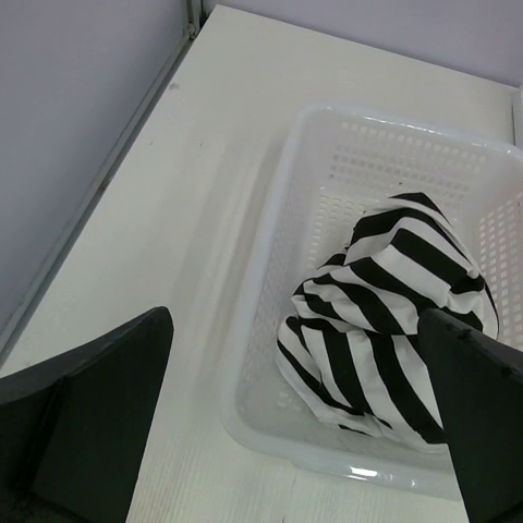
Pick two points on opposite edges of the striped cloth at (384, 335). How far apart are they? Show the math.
Physical span ≈ 20.4 cm
Opposite edges: (340, 426), (443, 216)
Span in pixels = √((443 − 340)² + (426 − 216)²) = 234 px
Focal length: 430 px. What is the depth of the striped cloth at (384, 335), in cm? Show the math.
Distance = focal length × physical span ÷ span in pixels = 430 × 20.4 ÷ 234 = 37.5 cm
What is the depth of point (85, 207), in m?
0.48
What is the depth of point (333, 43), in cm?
65.6
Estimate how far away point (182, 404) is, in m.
0.39
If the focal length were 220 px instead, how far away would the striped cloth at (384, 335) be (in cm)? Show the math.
Distance = focal length × physical span ÷ span in pixels = 220 × 20.4 ÷ 234 = 19.2 cm
